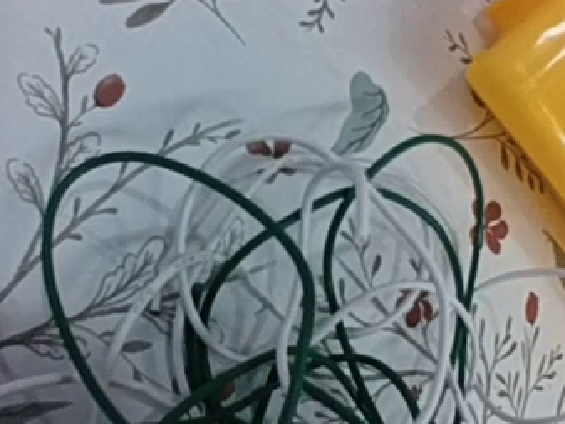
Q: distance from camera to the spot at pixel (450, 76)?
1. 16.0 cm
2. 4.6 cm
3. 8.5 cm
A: 1. 16.0 cm
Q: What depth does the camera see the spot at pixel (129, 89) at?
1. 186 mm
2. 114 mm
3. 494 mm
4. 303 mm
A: 2. 114 mm
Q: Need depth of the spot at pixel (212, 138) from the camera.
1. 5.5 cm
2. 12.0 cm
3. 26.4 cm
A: 2. 12.0 cm
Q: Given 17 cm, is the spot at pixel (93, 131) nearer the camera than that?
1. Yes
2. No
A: 1. Yes
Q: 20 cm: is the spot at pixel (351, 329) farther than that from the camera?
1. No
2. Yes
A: 1. No
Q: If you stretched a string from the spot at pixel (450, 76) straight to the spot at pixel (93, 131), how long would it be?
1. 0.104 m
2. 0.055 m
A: 1. 0.104 m
